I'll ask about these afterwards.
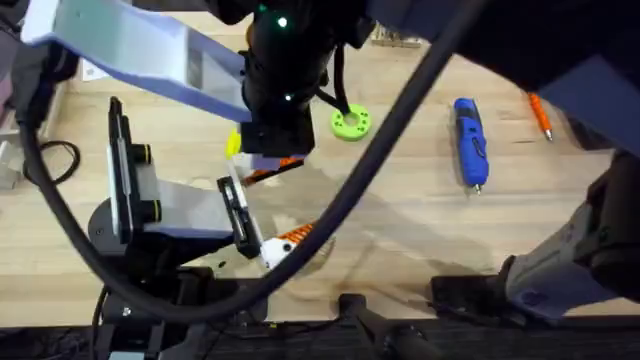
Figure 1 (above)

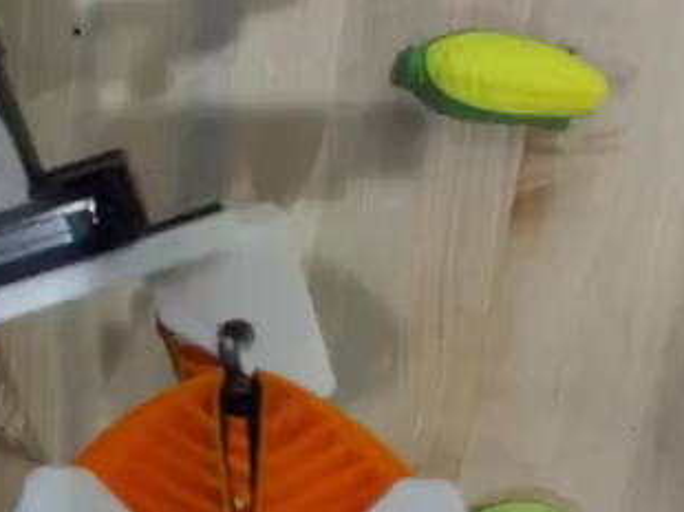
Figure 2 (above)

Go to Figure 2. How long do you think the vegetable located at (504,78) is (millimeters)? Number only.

90

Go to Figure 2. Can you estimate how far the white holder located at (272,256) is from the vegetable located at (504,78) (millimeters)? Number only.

191

